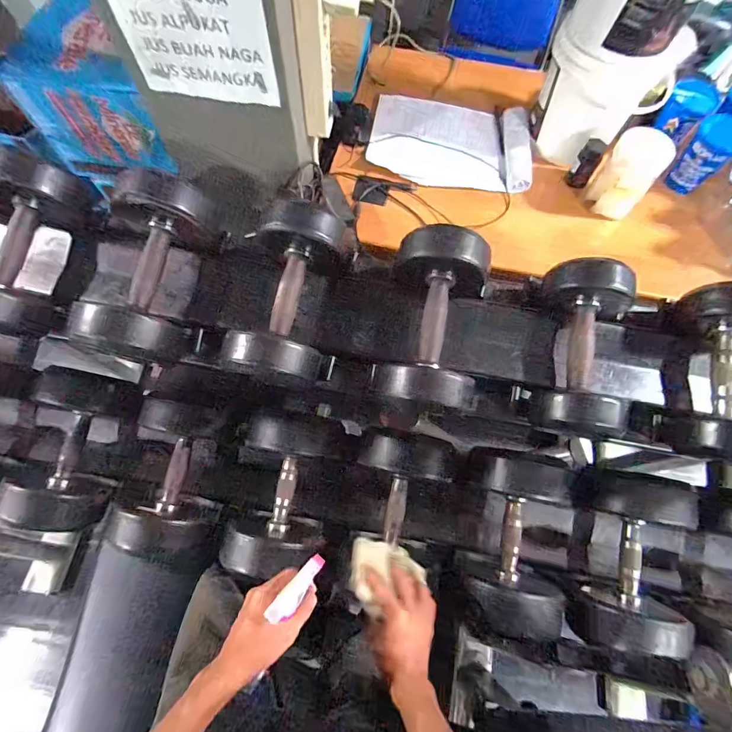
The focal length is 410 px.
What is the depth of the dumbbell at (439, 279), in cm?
56.8
